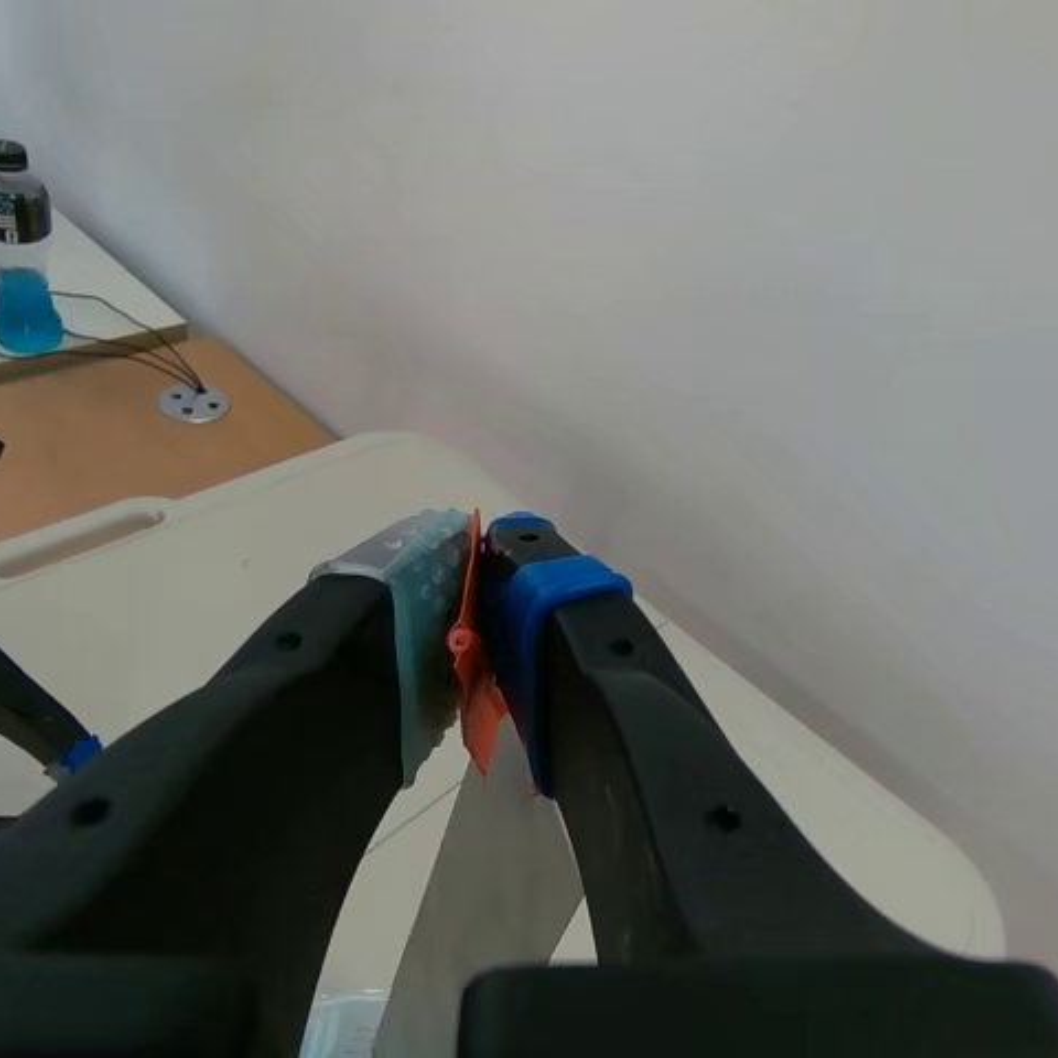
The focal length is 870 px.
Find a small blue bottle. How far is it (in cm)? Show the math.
Position in the image: (9, 197)
Edges: (1, 140), (35, 353)
Size in pixels = √((35 - 1)² + (353 - 140)²) = 216 px
True size ≈ 22.6 cm
Distance from the camera = focal length × true size / size in pixels = 870 × 22.6 / 216 = 91.0 cm
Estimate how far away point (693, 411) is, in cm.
69.1
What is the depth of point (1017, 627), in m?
0.587
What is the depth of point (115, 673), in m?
0.459
